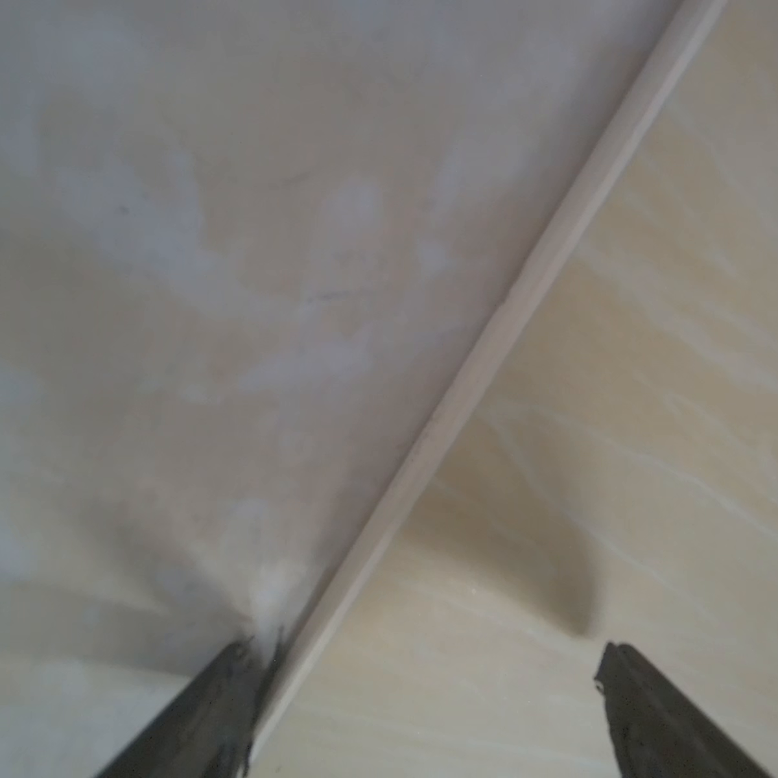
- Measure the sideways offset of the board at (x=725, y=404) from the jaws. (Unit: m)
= right: 0.064
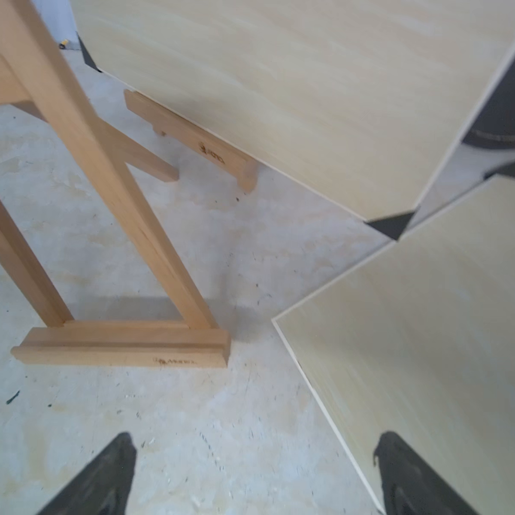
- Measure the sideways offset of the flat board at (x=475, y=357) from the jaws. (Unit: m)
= right: 0.188
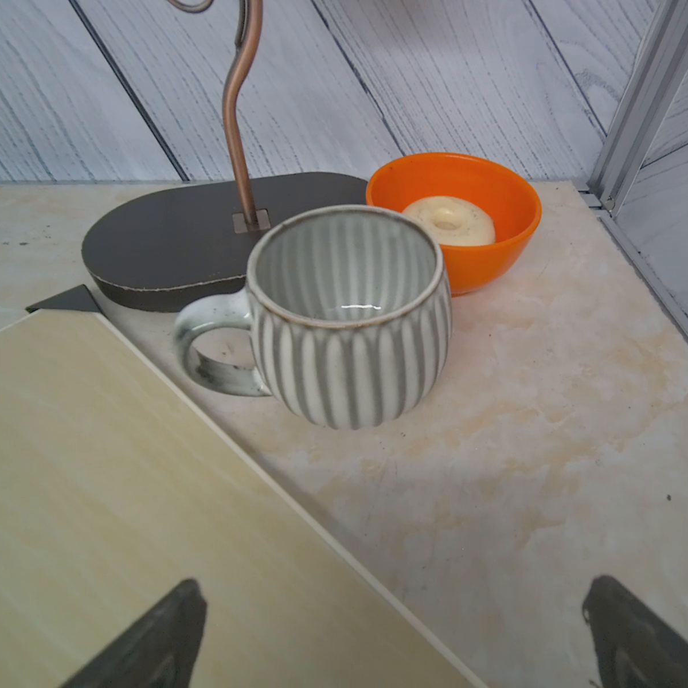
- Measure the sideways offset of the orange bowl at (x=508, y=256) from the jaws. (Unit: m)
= right: 0.066
